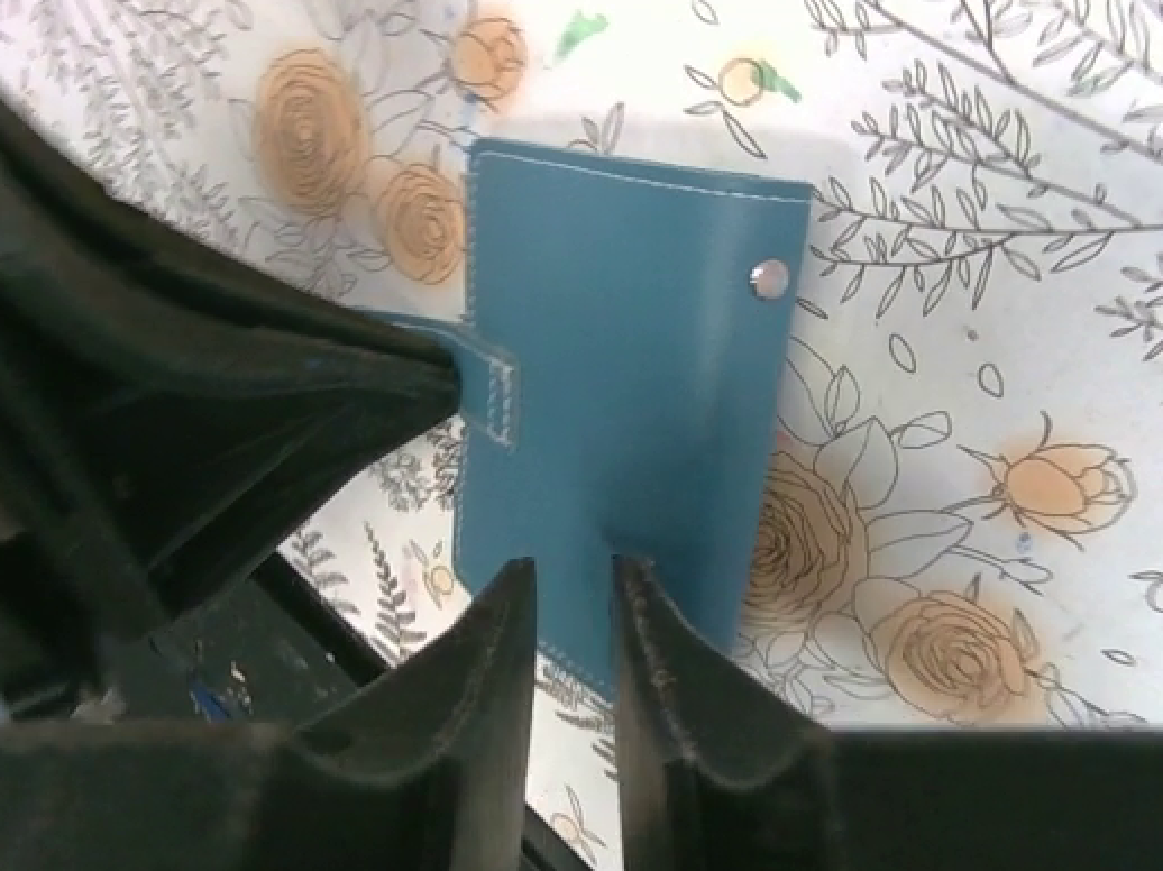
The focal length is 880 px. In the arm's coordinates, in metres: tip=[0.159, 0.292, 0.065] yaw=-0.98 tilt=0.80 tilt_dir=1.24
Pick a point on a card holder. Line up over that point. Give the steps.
Card holder: pixel (616, 346)
Going straight down, the gripper lands at: (635, 540)
Gap right in the image ≈ -0.006 m
Gap up in the image ≈ 0.036 m
Image right, in the arm's axes = (cos(yaw), sin(yaw)) = (cos(-0.98), sin(-0.98)) = (0.557, -0.830)
Image up, in the arm's axes = (-sin(yaw), cos(yaw)) = (0.830, 0.557)
Move = gap right × image right + gap up × image up = -0.006 × (0.557, -0.830) + 0.036 × (0.830, 0.557) = (0.027, 0.025) m
New position = tip + move = (0.159, 0.292) + (0.027, 0.025) = (0.186, 0.317) m
Length of the move = √(0.027² + 0.025²) = 0.037 m
Lined up already (within 0.02 m)? 0.037 ≥ 0.02, so no
